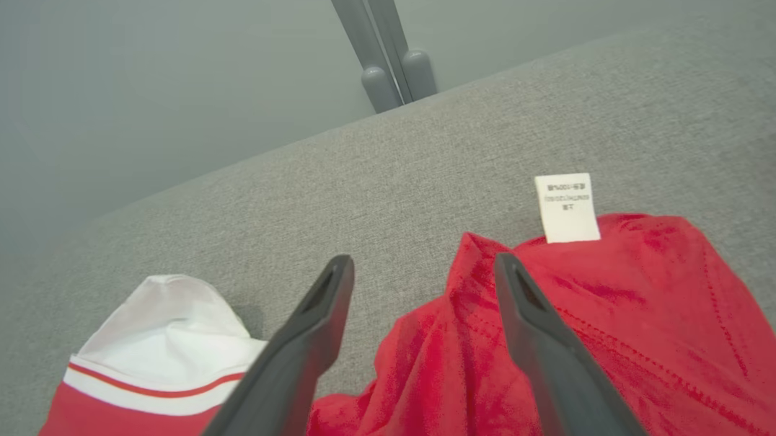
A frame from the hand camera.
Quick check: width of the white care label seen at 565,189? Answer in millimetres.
The white care label seen at 565,189: about 25 mm.
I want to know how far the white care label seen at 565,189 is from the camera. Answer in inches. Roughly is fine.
Maybe 6 in.
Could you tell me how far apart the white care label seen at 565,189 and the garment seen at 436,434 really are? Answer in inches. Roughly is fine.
About 5 in.
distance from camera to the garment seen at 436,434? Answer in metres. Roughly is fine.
Somewhere near 0.12 m.
